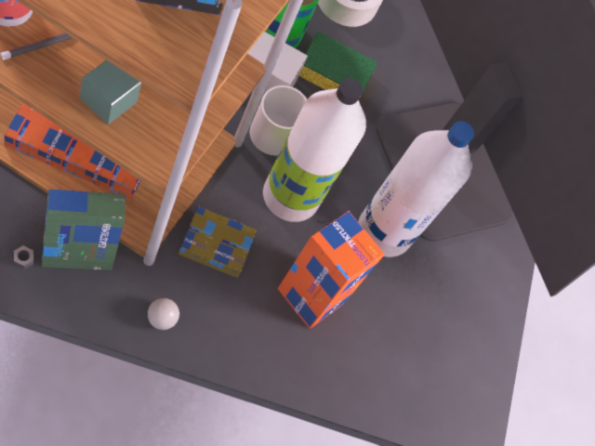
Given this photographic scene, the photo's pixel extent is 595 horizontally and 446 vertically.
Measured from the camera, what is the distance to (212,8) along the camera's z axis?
1226mm

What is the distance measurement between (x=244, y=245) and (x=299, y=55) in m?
0.313

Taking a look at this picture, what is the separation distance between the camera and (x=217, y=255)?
1.549 meters

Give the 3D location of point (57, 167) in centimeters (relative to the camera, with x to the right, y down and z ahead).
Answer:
(-34.1, -7.9, 155.9)

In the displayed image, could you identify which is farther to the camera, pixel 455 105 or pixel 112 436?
pixel 112 436

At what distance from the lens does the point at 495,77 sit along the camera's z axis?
148.1 centimetres

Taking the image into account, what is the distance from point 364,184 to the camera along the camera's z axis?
5.534 feet

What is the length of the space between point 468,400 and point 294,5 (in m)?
0.628

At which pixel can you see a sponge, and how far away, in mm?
(335, 63), 1721 mm

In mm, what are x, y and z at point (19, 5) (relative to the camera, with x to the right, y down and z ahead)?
(-345, -271, 1367)

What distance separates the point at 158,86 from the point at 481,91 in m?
0.529

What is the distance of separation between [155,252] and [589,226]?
0.578 m

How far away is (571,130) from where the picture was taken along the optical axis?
1392 mm

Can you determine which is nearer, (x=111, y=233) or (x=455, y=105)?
(x=111, y=233)

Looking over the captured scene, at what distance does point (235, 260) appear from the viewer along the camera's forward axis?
1.553m

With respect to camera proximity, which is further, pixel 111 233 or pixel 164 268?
pixel 164 268

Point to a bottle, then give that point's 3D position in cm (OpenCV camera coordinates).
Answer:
(315, 151), at (2.4, -9.3, 144.2)

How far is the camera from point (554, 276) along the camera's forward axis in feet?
4.912

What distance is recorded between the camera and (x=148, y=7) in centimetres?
121.8
